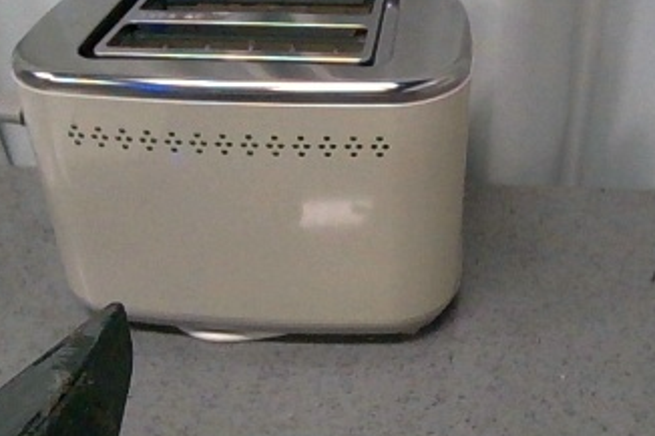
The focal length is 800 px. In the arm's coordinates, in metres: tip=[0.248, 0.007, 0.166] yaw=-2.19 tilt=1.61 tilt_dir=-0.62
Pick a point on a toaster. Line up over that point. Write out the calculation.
Toaster: at (248, 137)
Where the gripper would land: below the picture
Offset right in the picture ≈ -0.078 m
Offset up in the picture ≈ 0.287 m
Picture right, in the arm's axes = (cos(yaw), sin(yaw)) = (cos(-2.19), sin(-2.19)) = (-0.580, -0.814)
Picture up, in the arm's axes = (-sin(yaw), cos(yaw)) = (0.814, -0.580)
Move = offset right · picture right + offset up · picture up = -0.078 · (-0.580, -0.814) + 0.287 · (0.814, -0.580) = (0.279, -0.103) m
Target = tip + move = (0.248, 0.007) + (0.279, -0.103) = (0.527, -0.096) m
Length of the move = √(0.279² + (-0.103)²) = 0.297 m
Lined up before the move (within 0.02 m)? 0.297 ≥ 0.02, so no
